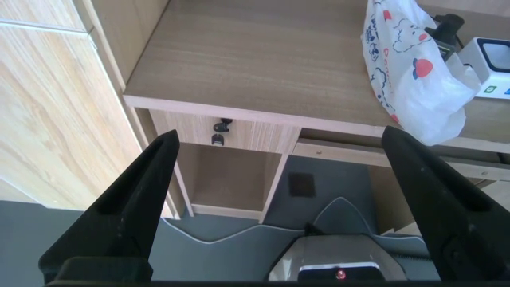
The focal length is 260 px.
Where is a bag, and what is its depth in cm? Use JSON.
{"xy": [424, 87], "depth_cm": 37.9}
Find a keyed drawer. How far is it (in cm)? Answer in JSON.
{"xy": [252, 135], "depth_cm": 52.7}
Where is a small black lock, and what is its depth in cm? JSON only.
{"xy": [218, 139], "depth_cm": 51.4}
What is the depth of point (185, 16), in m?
0.583
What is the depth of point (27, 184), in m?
0.805
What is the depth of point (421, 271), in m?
1.080
